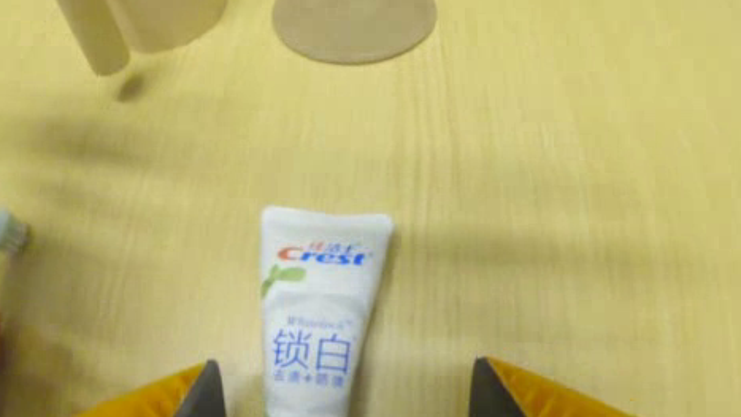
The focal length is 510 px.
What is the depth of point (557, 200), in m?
0.205
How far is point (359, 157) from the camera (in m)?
0.221
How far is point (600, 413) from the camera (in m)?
0.102
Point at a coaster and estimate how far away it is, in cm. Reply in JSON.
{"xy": [354, 10], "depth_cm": 28.1}
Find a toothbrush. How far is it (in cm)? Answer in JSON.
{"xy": [8, 235], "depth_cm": 18.5}
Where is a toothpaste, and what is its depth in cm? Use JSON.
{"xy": [319, 248], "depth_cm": 17.4}
